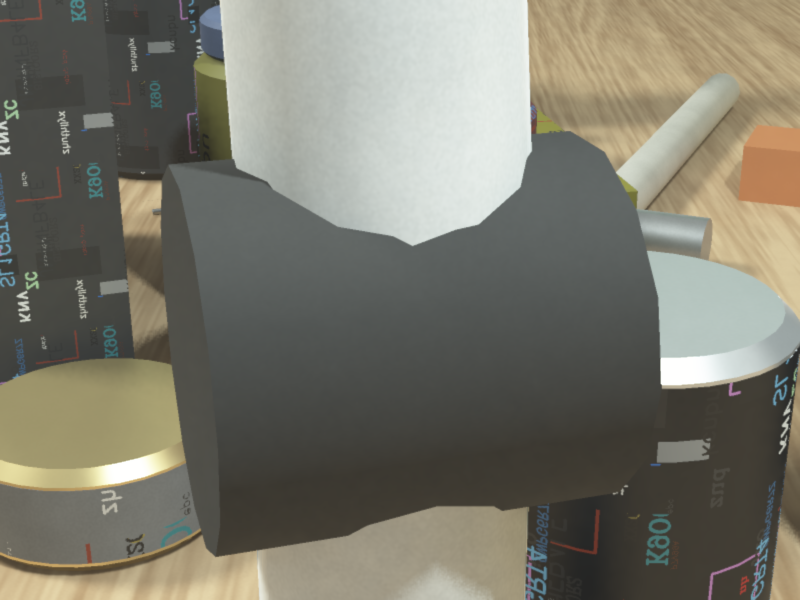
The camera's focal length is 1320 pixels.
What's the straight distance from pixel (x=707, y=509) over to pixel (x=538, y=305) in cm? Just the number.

12.6

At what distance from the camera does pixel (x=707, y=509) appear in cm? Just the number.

28.5

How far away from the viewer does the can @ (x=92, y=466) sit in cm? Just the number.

38.4

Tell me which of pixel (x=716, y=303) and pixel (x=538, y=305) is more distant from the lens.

pixel (x=716, y=303)

